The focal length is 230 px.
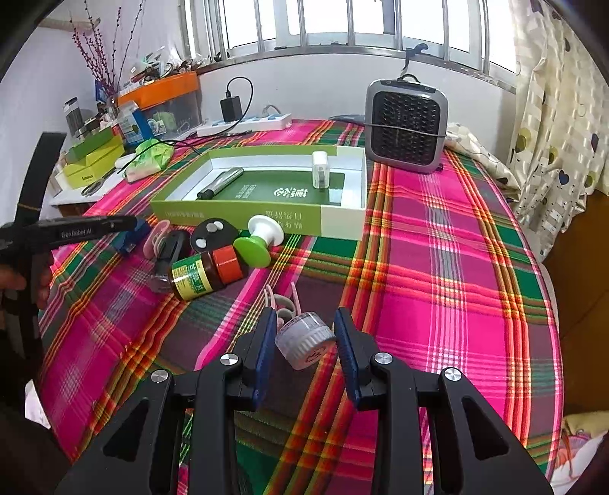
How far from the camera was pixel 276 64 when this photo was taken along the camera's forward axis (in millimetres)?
534

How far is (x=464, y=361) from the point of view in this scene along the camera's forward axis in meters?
0.120

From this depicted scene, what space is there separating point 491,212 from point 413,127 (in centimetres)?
15.5

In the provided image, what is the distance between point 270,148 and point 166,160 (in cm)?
26.1

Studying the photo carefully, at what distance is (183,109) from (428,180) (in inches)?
29.74

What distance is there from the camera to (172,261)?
181 millimetres

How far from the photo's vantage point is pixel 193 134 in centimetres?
57.8

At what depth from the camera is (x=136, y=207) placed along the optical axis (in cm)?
29.9

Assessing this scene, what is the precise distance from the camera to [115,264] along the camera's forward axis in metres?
0.212

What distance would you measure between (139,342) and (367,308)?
0.182 meters

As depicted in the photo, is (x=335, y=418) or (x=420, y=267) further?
(x=420, y=267)

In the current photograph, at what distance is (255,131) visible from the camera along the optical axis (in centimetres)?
49.2

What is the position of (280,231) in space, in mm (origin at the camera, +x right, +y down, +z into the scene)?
(-19, -20, 193)

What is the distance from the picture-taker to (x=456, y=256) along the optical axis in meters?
0.186

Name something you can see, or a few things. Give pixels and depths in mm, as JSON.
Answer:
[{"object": "small grey-white round cap", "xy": [304, 339], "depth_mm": 104}, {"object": "grey heater", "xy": [405, 131], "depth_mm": 263}, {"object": "green-and-white stopper", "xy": [259, 243], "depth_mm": 174}, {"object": "brown bottle", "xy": [208, 274], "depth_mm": 162}, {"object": "pink clip", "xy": [279, 301], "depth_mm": 153}]

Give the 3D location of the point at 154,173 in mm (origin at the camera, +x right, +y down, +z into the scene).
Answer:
(-302, -166, 386)

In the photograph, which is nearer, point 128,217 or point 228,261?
point 228,261

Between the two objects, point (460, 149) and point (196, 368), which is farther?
point (460, 149)
